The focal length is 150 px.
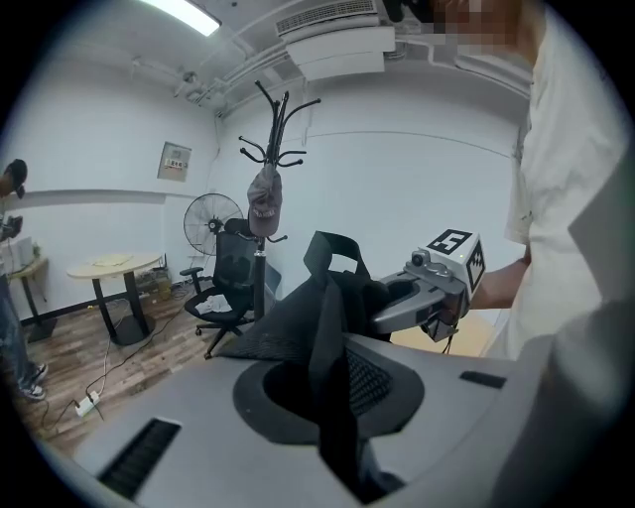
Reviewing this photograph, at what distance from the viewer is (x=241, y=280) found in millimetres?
1379

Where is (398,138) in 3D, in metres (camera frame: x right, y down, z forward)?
(0.734, -1.094, 1.086)

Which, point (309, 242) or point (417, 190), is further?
point (309, 242)

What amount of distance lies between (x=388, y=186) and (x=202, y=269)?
1.869m

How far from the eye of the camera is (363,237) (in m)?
1.364

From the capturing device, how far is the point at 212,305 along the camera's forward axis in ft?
3.250

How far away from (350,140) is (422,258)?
158.9 centimetres

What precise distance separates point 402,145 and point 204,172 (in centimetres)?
294.1

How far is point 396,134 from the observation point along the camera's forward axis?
1085 millimetres

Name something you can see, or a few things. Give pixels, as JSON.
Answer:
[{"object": "black strap", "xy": [330, 326]}]

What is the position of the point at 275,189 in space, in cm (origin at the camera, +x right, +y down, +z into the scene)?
(-16.5, -25.0, 52.1)

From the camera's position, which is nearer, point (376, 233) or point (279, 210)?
point (279, 210)

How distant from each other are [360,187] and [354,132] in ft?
1.975

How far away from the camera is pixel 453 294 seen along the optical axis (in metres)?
0.140

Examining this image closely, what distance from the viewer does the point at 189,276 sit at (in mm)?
2120

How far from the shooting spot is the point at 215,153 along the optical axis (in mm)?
2066

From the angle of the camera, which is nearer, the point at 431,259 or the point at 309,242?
the point at 431,259

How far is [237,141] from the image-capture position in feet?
6.088
